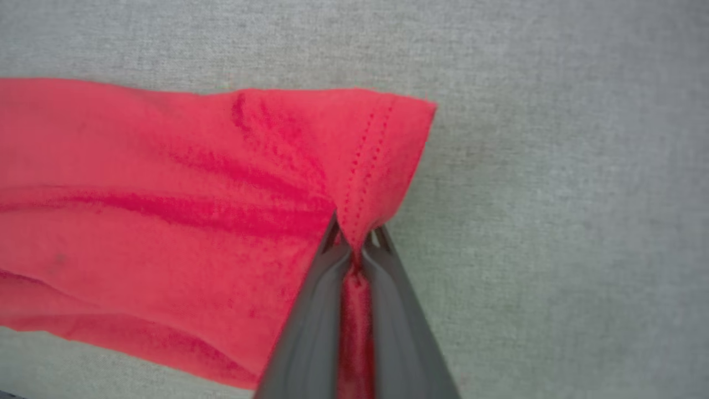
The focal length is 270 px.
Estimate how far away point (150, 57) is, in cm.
12.4
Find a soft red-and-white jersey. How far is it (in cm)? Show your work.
Pixel: (166, 193)
Edges: (207, 379), (217, 94)
Span in pixels = √((217 - 207)² + (379 - 94)²) = 285 px
Actual span ≈ 13.5 cm
Depth = focal length × actual span / span in pixels = 270 × 13.5 / 285 = 12.8 cm
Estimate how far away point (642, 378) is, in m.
0.110
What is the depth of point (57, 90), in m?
0.126
